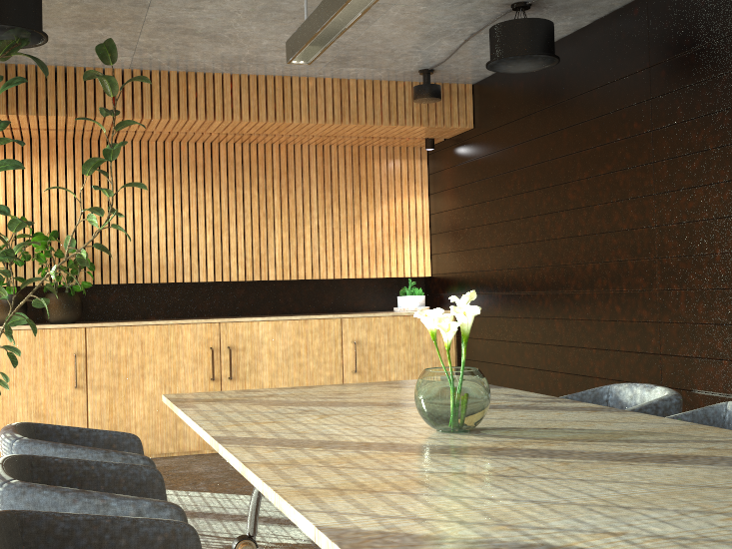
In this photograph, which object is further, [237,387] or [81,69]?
[237,387]

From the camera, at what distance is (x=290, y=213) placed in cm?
926

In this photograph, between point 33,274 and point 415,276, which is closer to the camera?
point 33,274

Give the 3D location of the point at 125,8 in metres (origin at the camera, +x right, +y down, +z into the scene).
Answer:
(-1.67, -1.84, 6.05)

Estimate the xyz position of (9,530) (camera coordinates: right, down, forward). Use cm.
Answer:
(-93, 67, 226)

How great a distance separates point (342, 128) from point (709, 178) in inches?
148

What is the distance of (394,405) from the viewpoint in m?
4.28

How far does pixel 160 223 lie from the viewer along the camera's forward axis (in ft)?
28.9

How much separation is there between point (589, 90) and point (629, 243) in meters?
1.27

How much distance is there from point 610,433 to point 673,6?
373cm

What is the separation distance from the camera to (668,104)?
6050mm

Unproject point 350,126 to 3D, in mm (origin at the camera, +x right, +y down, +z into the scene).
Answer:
(-154, -1405, 8390)

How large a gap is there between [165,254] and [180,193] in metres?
0.64

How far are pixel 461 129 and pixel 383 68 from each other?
3.89ft

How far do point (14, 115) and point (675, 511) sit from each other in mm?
6625

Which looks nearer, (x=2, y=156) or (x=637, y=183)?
(x=637, y=183)

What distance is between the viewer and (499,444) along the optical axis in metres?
3.14

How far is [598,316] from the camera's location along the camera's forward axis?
6.85 metres

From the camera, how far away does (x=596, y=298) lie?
6.87m

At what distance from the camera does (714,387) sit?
5.70 meters

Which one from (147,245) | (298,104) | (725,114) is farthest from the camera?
(147,245)

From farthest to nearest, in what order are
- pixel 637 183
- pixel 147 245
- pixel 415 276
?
pixel 415 276 > pixel 147 245 > pixel 637 183

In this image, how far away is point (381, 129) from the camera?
8.61 metres
